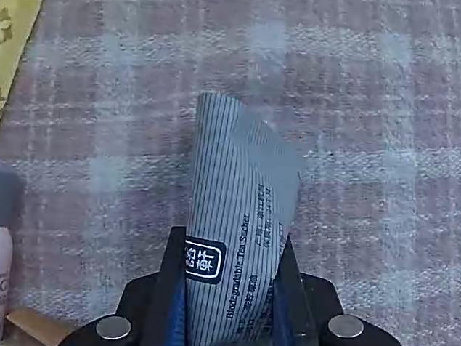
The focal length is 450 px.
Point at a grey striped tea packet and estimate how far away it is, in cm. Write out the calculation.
Location: (244, 171)
Edges: (186, 250), (279, 257)
Size in pixels = sqrt((279 - 186)^2 + (257 - 250)^2) = 93 px
True size ≈ 2.2 cm
Distance from the camera = focal length * true size / size in pixels = 450 * 2.2 / 93 = 10.6 cm
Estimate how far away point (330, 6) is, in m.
0.142
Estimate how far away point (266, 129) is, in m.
0.112
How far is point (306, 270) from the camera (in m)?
0.127
